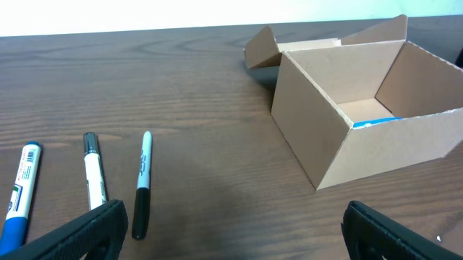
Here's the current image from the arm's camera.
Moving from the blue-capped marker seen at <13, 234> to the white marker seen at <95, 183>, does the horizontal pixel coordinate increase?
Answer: yes
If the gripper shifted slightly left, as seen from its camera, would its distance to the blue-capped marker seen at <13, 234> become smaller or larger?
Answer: smaller
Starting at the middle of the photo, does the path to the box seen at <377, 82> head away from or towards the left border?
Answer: away from
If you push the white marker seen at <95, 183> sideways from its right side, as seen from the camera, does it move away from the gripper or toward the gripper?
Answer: away from the gripper
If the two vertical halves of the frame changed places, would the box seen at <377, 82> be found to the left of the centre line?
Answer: yes
